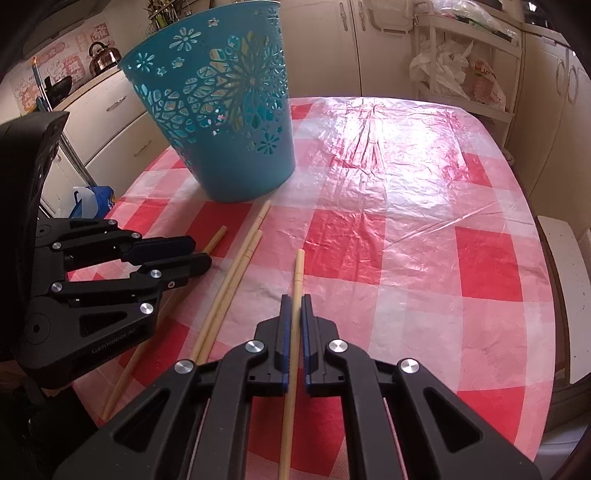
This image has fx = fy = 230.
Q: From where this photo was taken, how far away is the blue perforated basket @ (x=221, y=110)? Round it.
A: 0.12m
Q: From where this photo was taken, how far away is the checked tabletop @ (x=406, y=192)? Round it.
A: 0.17m
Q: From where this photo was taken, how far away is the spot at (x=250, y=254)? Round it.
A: 0.16m
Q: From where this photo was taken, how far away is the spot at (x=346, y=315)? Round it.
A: 0.12m
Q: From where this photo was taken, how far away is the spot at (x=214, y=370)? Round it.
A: 0.07m
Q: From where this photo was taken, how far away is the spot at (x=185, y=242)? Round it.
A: 0.16m
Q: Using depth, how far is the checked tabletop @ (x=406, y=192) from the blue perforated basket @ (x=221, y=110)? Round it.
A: 0.15m
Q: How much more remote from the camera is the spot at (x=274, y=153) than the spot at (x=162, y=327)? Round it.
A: 0.04m
